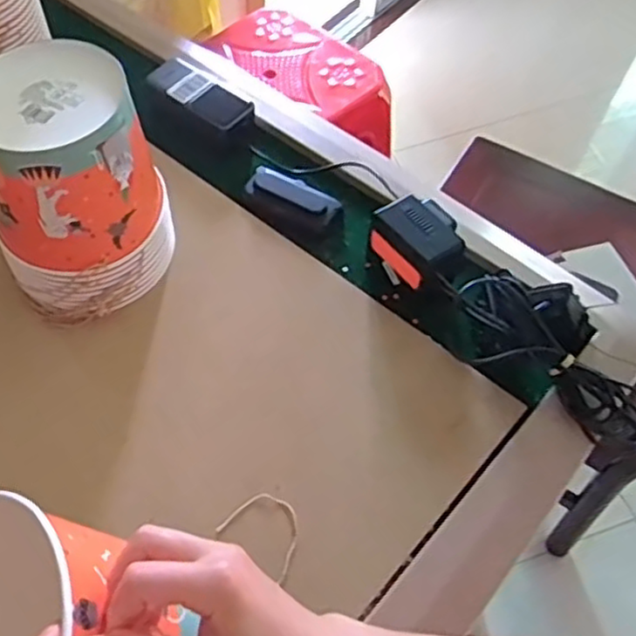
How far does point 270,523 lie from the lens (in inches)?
21.41

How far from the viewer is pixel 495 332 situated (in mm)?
618

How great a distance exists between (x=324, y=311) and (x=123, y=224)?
20.8cm

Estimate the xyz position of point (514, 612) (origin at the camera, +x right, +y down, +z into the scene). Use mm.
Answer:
(327, 505, 1251)

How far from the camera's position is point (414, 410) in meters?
0.62

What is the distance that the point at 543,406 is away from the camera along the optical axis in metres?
0.61

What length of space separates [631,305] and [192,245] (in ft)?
2.42

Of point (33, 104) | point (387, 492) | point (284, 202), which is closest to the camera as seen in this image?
point (33, 104)

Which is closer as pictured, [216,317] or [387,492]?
[387,492]

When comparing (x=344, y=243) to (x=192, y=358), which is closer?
(x=192, y=358)

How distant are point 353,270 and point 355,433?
167 mm

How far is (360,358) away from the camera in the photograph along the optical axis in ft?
2.10

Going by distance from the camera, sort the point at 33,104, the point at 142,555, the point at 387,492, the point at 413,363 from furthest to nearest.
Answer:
1. the point at 413,363
2. the point at 387,492
3. the point at 33,104
4. the point at 142,555

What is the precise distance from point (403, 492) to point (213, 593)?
27.7cm

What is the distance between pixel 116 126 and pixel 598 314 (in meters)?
0.46

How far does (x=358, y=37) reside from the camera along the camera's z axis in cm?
220.0

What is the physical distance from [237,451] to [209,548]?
22.3cm

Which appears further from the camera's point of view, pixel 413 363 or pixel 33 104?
pixel 413 363

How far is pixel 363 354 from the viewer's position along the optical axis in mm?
641

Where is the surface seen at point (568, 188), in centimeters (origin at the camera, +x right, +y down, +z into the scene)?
(40.3, -21.5, 120.2)

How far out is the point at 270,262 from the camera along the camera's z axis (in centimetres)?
67.8

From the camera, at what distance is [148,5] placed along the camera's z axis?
1.24 meters

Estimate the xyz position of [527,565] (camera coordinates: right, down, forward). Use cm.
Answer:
(36.2, 44.0, 129.9)
